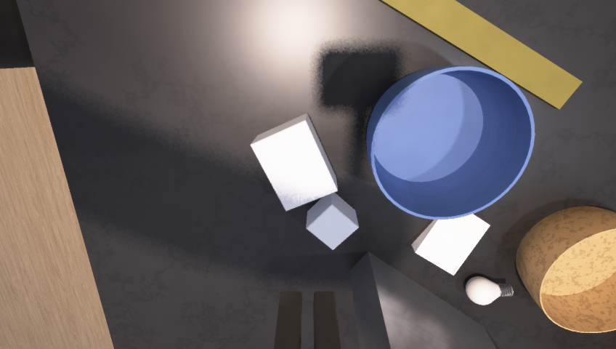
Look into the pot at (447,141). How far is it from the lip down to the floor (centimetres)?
5 cm
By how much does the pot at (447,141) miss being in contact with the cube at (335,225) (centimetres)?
4 cm
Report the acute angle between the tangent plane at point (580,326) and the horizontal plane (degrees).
89 deg
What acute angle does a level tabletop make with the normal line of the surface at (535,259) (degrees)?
4 deg
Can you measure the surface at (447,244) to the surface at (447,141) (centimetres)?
10 cm
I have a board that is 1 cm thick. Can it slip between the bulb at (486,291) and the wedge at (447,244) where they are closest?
yes
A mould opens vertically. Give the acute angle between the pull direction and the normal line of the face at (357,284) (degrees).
90 deg
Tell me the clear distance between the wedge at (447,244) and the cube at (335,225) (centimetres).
7 cm
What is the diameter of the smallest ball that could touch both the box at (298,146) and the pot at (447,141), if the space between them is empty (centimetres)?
3 cm
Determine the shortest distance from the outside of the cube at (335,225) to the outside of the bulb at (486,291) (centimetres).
13 cm
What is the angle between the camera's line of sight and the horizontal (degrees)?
68 deg
